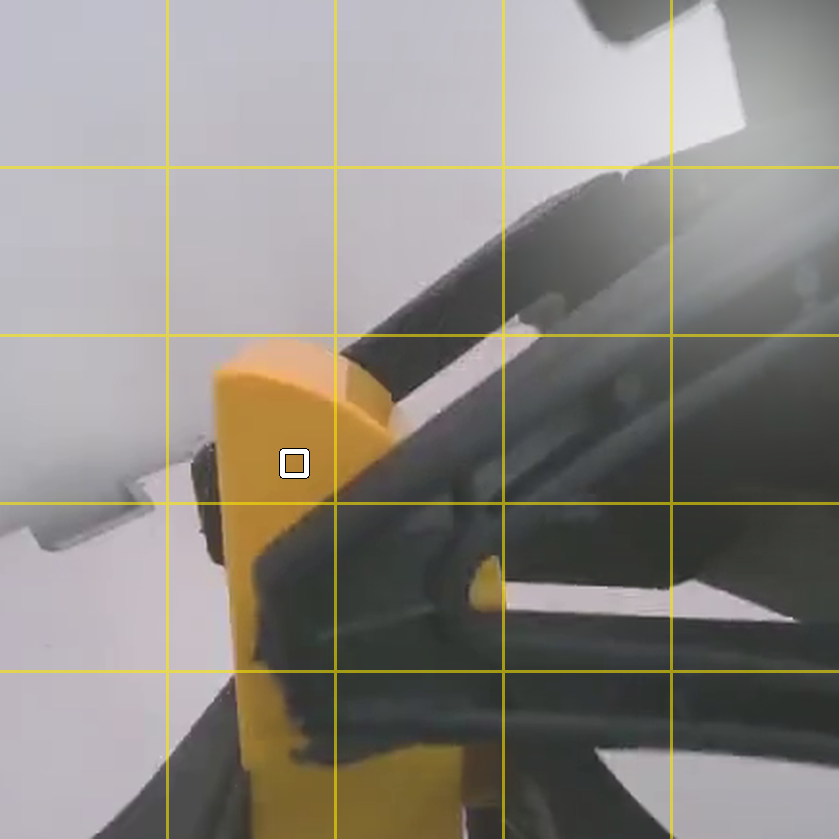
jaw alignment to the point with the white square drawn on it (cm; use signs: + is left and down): [0.7, -4.1]
